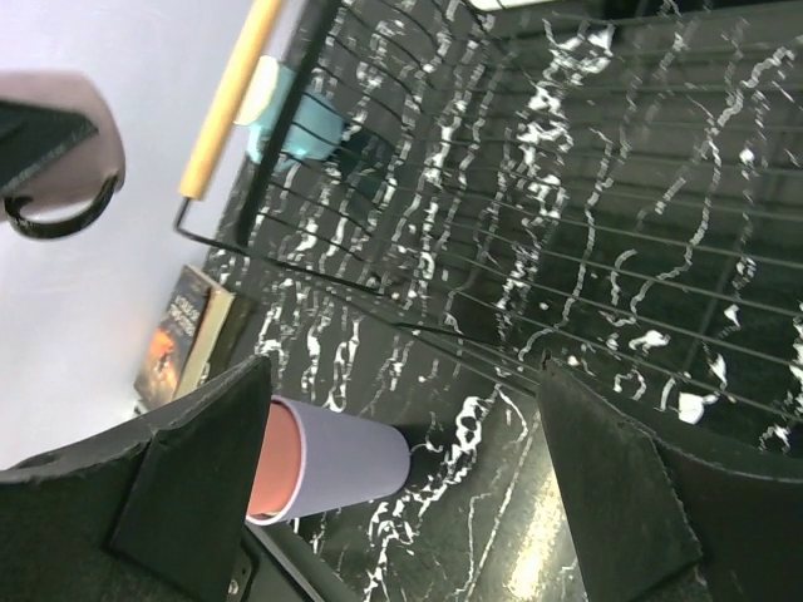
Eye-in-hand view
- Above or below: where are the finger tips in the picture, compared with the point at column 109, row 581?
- Above
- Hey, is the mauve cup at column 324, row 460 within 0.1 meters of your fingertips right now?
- Nope
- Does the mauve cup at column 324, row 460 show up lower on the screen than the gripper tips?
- Yep
